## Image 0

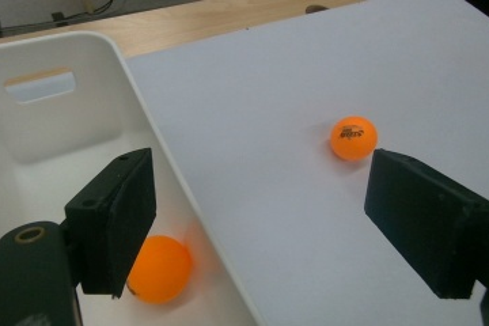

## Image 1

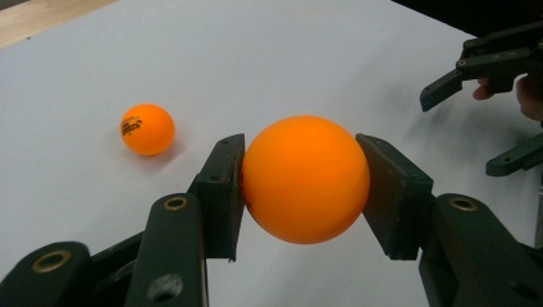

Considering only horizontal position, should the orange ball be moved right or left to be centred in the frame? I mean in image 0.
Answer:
Left
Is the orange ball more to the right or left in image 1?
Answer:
Left
